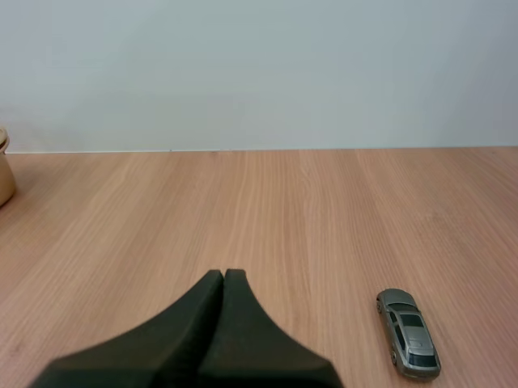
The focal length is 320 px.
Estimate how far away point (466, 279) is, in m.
0.269
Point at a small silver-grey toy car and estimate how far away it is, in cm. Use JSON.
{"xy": [414, 356], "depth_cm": 19.8}
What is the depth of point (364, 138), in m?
0.468
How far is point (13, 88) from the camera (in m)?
0.453
